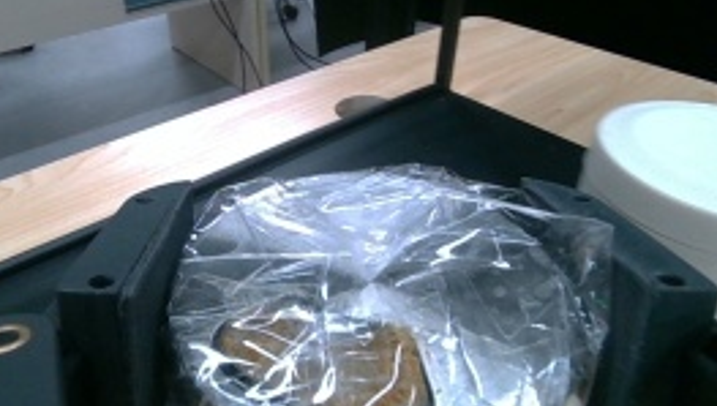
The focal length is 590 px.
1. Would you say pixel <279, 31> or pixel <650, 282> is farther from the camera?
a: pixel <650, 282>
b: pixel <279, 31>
b
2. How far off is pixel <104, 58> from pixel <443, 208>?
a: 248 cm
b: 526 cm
a
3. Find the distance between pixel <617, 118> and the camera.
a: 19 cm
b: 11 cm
a
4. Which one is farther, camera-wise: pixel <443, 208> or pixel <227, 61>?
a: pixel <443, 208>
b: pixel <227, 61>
b
